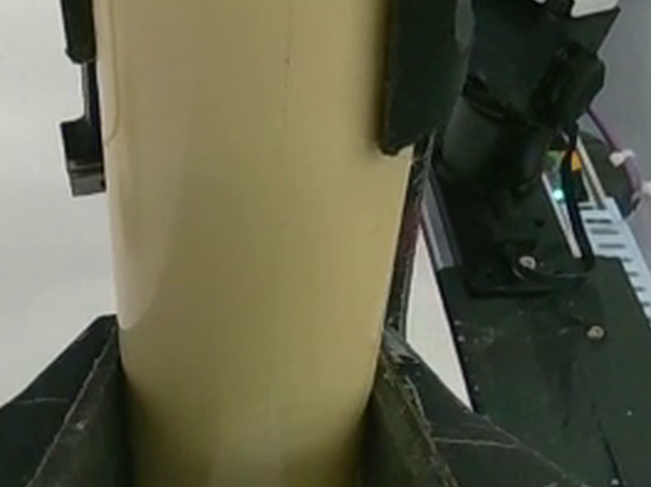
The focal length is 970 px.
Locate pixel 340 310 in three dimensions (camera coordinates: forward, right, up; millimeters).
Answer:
(111, 1, -8)

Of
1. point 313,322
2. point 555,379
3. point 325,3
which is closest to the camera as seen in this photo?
point 325,3

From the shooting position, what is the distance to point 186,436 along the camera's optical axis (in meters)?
0.12

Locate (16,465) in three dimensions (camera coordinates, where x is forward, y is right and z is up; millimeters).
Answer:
(88, -29, -21)

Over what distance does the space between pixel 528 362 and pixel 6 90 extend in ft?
1.18

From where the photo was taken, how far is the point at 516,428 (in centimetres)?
50.5

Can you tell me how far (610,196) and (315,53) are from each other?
571 millimetres

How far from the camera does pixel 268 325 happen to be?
10.8 cm

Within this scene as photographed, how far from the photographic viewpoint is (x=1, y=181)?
555 mm

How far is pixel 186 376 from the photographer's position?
0.11 m

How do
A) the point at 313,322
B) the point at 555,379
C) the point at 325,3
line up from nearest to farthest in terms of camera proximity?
1. the point at 325,3
2. the point at 313,322
3. the point at 555,379

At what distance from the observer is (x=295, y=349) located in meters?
0.11

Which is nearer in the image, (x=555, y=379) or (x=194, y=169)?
(x=194, y=169)

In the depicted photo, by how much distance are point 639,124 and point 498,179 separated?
0.515ft

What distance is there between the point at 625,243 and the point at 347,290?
52.8cm

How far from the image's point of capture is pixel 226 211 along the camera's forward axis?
3.88 inches

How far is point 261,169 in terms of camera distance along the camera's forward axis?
0.10 meters

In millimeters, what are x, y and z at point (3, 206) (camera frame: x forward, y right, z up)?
(542, -185, 21)

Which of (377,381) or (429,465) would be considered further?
(377,381)

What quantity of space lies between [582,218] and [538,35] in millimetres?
152

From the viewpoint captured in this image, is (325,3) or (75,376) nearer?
(325,3)

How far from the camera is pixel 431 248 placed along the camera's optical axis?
0.58 m

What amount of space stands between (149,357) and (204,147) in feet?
0.10
